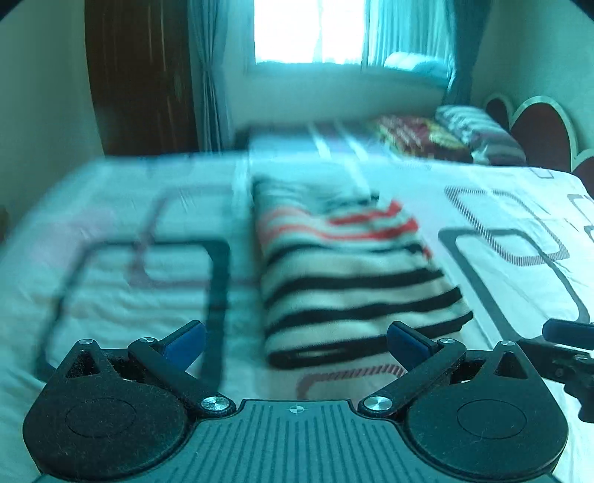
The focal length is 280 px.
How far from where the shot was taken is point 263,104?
166.3 centimetres

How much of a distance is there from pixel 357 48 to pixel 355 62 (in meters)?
0.155

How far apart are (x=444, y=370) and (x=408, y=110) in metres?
2.233

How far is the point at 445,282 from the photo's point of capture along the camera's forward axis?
279 mm

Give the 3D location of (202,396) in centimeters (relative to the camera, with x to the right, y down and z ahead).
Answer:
(-2.6, 3.7, 6.4)

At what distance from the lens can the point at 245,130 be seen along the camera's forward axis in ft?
5.638

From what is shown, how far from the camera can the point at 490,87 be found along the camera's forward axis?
158.9 centimetres

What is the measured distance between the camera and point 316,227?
1.087ft

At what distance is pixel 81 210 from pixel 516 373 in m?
0.601

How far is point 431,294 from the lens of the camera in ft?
0.894

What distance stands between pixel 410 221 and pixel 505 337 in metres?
0.199

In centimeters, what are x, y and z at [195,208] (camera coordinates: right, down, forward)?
(-17.0, -8.2, 42.5)

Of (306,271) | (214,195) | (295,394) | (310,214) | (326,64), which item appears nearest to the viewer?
(295,394)

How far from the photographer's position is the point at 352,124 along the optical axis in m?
1.789

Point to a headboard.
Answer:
(538, 130)

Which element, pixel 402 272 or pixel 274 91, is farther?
pixel 274 91

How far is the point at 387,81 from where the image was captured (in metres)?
1.663

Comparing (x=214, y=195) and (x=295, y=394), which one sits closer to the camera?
(x=295, y=394)
